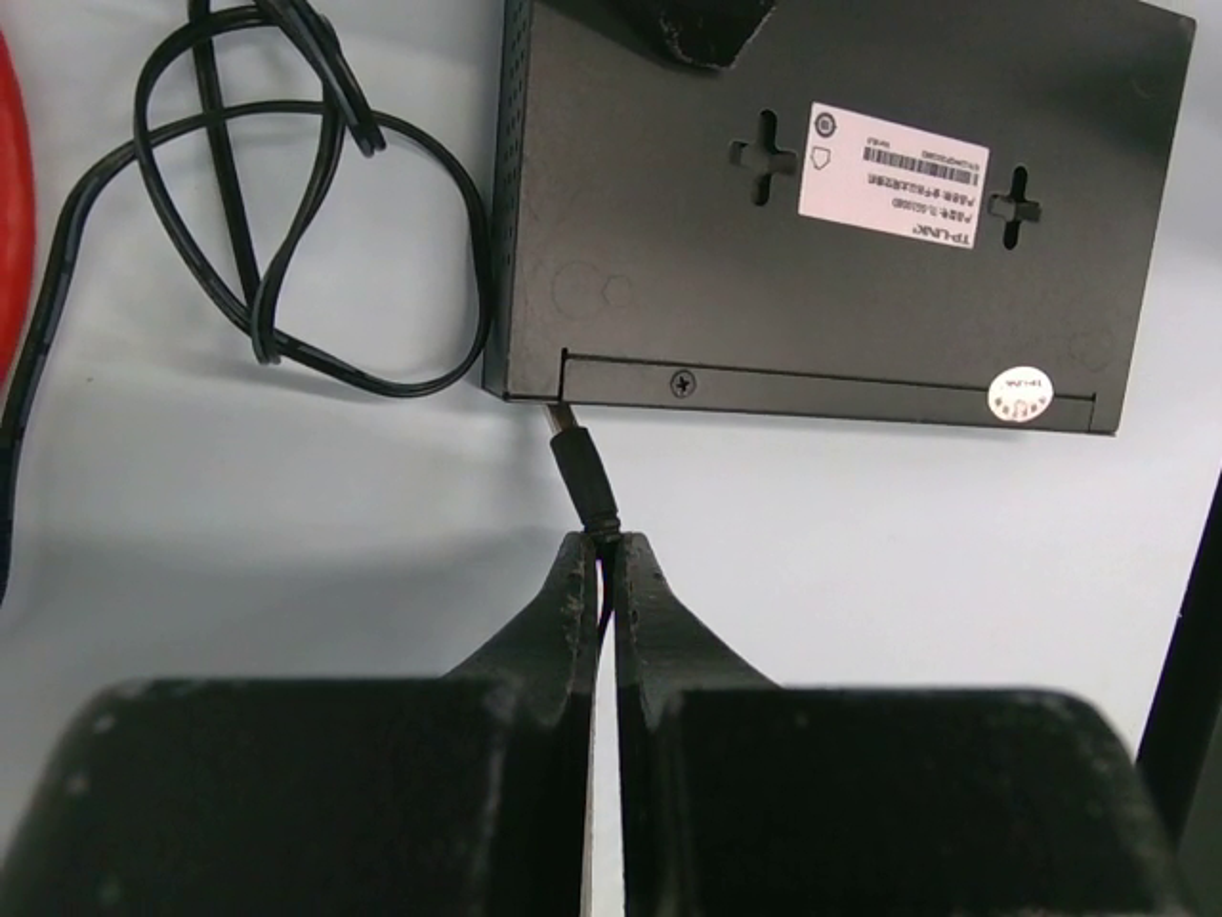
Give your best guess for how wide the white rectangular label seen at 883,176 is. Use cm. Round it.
2 cm
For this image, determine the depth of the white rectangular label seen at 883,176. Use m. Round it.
0.15 m
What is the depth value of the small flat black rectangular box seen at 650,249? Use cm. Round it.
14 cm
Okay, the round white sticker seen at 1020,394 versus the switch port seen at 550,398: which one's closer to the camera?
the switch port
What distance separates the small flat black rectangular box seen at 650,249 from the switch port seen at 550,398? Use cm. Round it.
3 cm
